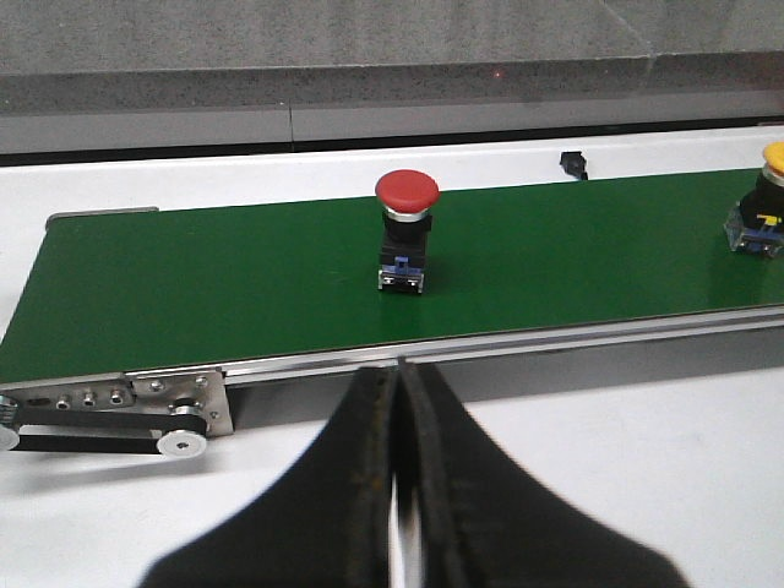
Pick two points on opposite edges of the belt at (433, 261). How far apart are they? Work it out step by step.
True span ≈ 48.2 cm
Edge pixels: (19, 302), (720, 233)
Span in pixels = √((720 − 19)² + (302 − 233)²) = 704 px
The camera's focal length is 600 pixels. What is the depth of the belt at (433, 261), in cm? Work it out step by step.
Distance = focal length × true span / span in pixels = 600 × 48.2 / 704 = 41.1 cm
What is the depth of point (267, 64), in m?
0.568
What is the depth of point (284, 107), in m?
0.602
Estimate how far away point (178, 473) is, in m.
0.373
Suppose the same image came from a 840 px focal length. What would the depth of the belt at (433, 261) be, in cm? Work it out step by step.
Distance = focal length × true span / span in pixels = 840 × 48.2 / 704 = 57.5 cm
